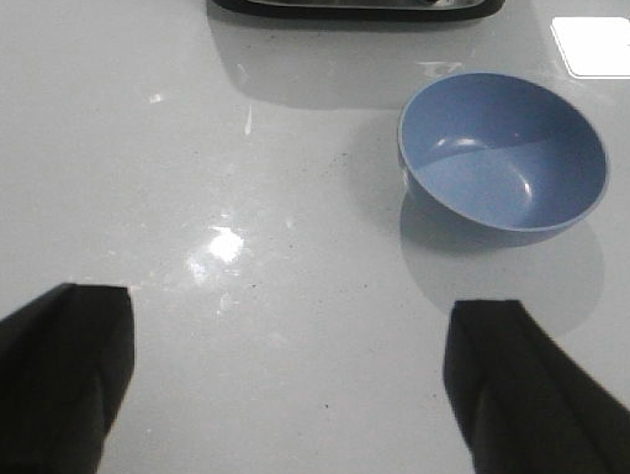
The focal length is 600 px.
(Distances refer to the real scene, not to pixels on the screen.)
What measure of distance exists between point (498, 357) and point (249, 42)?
0.467 m

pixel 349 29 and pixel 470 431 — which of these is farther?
pixel 349 29

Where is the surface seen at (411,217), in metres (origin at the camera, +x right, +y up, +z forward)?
(0.068, 0.014, 0.429)

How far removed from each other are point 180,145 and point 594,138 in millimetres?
290

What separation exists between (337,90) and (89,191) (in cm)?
21.0

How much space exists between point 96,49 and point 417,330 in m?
0.346

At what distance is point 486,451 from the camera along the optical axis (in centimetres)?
9.1

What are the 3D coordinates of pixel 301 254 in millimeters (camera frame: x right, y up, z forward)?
(-9, -12, 407)

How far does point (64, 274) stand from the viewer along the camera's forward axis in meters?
0.388

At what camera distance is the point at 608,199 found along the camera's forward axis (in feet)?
1.475

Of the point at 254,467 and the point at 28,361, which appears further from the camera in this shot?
the point at 254,467

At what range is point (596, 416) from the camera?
0.082 metres

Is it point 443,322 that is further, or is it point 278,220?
point 278,220

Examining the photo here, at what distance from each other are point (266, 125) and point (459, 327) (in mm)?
381

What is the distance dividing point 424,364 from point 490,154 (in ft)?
0.573

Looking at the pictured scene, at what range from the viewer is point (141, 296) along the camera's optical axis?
1.257ft

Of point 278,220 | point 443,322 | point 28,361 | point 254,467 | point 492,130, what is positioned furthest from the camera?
point 492,130

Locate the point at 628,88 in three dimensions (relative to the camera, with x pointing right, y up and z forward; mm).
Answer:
(263, 125, 513)

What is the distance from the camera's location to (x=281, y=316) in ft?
1.256

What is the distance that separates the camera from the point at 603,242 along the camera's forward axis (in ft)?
1.410

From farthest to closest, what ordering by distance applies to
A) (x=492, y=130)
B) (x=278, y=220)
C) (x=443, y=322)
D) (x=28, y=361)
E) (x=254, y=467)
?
(x=492, y=130) > (x=278, y=220) > (x=443, y=322) > (x=254, y=467) > (x=28, y=361)

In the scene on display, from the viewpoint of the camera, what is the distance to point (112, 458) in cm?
33.4

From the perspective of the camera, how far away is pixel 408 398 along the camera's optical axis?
0.363m
